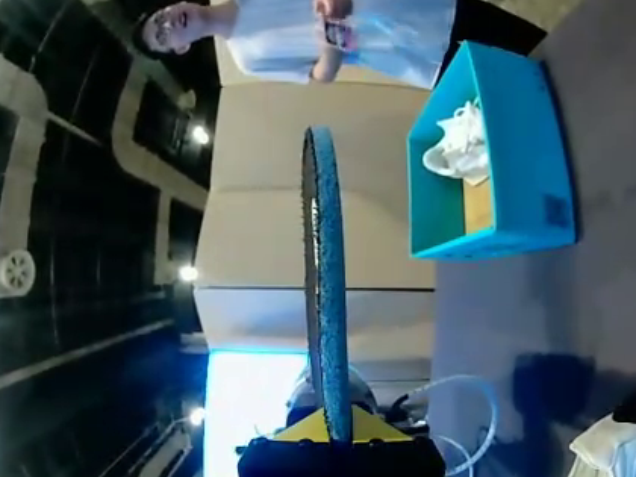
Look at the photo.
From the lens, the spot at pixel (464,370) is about 0.65 metres away.
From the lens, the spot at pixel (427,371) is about 2.01 metres away.
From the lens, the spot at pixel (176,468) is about 3.57 metres away.
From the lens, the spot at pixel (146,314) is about 3.87 metres away.
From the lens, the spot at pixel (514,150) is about 0.34 metres away.
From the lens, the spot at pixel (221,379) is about 1.78 metres away.
